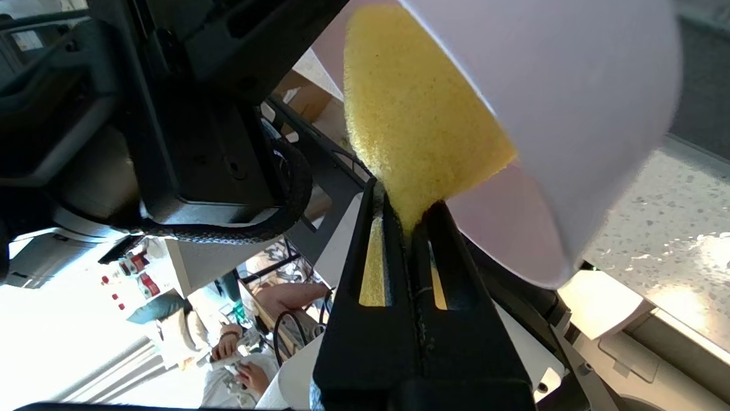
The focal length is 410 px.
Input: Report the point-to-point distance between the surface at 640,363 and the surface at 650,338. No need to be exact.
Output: Approx. 10 cm.
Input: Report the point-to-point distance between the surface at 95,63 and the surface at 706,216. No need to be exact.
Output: Approx. 30 cm.
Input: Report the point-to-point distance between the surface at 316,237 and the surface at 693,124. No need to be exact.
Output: Approx. 40 cm.
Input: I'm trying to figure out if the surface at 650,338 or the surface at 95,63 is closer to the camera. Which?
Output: The surface at 95,63.
